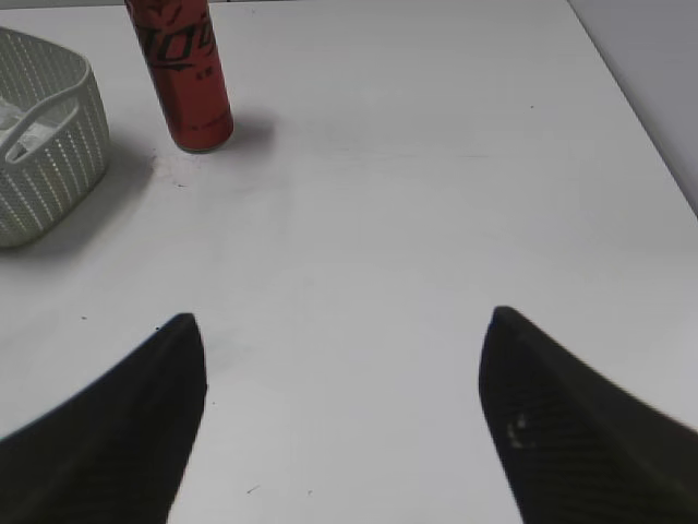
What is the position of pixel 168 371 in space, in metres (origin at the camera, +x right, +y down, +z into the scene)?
(-0.032, 0.023, 0.095)

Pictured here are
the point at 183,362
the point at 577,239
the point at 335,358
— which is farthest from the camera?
the point at 577,239

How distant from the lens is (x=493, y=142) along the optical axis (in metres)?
0.489

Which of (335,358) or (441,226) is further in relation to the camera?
(441,226)

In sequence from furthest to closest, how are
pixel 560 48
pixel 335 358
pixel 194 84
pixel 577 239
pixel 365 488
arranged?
pixel 560 48, pixel 194 84, pixel 577 239, pixel 335 358, pixel 365 488

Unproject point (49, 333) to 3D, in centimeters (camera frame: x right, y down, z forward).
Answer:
(-21.7, 6.6, 38.9)

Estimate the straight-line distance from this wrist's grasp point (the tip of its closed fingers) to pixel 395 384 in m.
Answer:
0.236

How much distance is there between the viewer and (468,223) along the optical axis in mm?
427

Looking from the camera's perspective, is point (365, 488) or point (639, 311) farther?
point (639, 311)

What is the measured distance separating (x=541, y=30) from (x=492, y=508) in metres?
0.514

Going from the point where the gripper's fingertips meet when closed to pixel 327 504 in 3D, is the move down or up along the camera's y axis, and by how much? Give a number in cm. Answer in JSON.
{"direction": "down", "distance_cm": 12.3}

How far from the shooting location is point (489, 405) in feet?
0.385

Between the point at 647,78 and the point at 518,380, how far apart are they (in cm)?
51.0

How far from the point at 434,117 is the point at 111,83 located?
0.361m

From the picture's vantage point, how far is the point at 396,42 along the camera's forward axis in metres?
0.611

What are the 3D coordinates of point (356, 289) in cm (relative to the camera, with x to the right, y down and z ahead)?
(0.3, 3.5, 39.4)

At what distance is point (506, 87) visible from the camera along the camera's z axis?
21.33 inches

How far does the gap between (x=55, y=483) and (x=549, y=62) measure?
0.600 m

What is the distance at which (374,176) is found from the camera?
0.473m

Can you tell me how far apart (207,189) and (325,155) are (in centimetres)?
11.1

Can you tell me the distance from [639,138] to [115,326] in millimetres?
463

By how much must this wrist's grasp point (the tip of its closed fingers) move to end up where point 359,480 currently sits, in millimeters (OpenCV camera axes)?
(6, 113, 190)

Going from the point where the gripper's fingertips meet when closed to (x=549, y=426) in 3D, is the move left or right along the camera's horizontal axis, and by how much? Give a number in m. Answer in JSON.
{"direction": "right", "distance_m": 0.035}

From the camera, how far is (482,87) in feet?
1.784

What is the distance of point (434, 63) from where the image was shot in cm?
57.7

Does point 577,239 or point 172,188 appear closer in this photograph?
point 577,239

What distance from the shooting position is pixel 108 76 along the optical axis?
2.000 ft
